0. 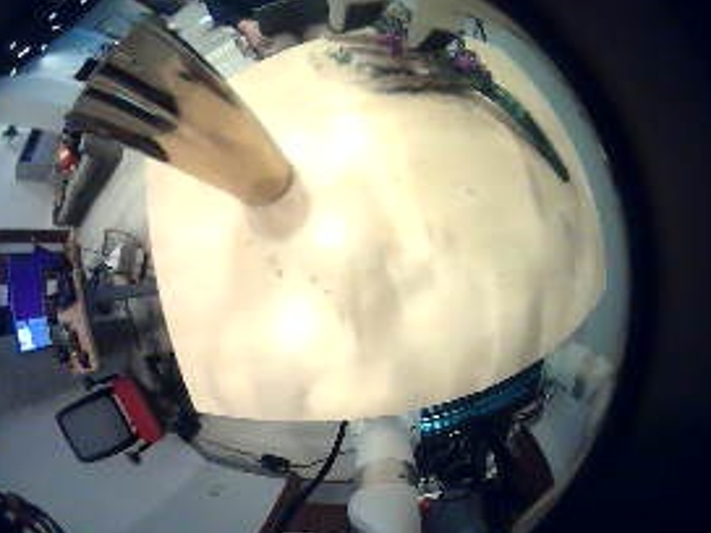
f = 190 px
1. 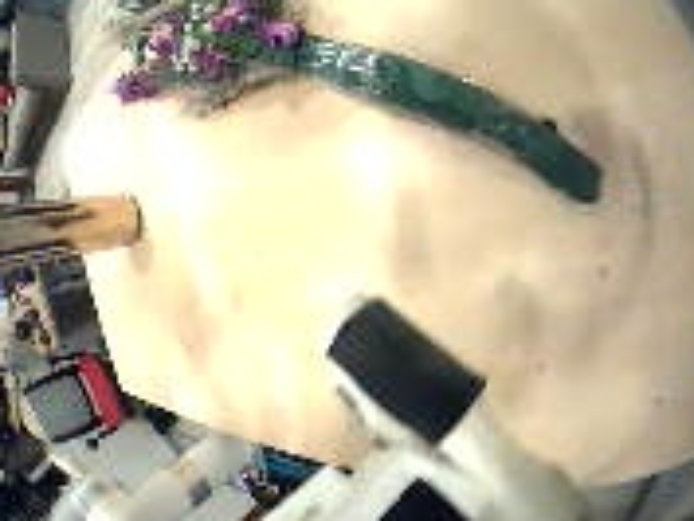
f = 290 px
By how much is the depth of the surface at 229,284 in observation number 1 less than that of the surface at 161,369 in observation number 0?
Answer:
49.3 centimeters
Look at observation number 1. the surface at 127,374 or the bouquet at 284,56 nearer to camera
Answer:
the bouquet at 284,56
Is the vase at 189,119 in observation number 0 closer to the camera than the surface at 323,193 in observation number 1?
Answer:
yes
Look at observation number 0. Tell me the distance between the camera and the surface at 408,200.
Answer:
29.1 centimeters
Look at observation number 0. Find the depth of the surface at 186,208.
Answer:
28.0 centimeters
